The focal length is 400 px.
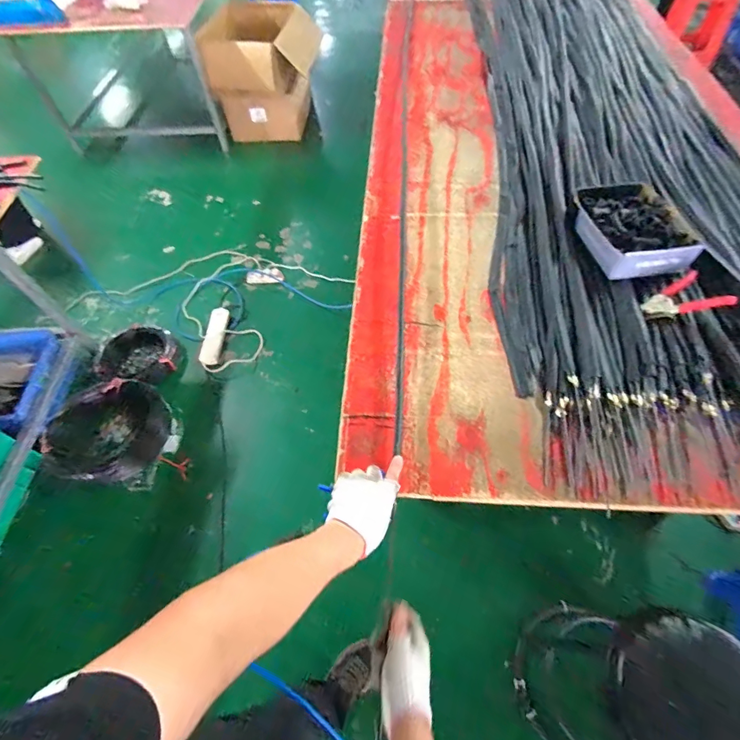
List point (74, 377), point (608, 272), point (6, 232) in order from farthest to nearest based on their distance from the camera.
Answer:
point (6, 232), point (74, 377), point (608, 272)

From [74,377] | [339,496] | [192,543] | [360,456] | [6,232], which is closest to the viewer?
[339,496]

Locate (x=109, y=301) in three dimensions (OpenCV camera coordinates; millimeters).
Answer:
(-1284, -338, 1989)

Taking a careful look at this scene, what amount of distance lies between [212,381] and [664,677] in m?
1.672

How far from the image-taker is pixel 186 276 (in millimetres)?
2038

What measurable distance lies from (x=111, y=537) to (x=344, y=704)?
964 mm

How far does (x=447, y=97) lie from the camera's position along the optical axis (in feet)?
4.767

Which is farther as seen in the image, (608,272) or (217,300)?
(217,300)

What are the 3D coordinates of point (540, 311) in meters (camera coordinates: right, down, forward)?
(0.380, -0.131, 0.901)

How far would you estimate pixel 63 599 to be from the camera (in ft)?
4.349

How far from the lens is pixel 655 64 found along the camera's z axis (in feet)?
4.762

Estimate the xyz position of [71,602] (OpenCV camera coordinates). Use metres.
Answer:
(-0.978, 0.762, 1.324)

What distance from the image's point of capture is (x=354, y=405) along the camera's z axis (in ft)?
2.634

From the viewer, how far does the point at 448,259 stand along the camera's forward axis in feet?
3.309

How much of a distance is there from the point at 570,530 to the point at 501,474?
887 millimetres

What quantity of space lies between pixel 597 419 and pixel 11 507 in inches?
72.72

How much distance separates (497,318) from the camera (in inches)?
35.67

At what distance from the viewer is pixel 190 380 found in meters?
1.715

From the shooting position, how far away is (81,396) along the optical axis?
156.0cm

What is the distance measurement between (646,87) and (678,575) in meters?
1.712

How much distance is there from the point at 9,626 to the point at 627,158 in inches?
92.46

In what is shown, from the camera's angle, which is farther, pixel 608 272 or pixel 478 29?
pixel 478 29
